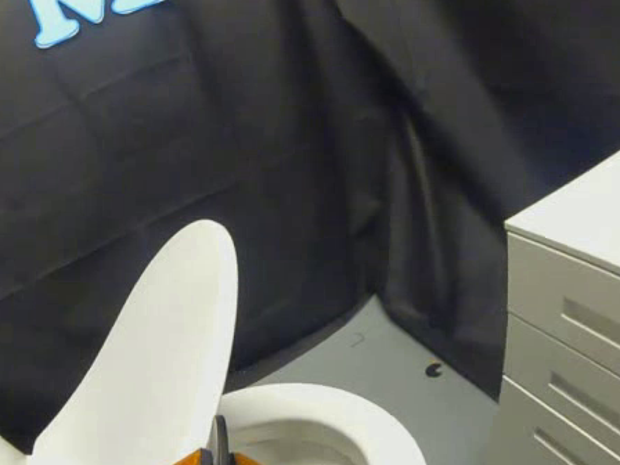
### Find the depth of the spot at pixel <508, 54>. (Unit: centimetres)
About 84 cm.

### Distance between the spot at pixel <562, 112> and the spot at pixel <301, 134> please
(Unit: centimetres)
Around 72 cm.

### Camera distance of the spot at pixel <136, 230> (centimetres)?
Roughly 108 cm.

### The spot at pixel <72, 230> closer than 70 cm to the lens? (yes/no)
no

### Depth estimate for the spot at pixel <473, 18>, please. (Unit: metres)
Depth: 0.87 m.

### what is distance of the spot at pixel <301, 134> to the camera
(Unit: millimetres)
Its depth is about 1264 mm.

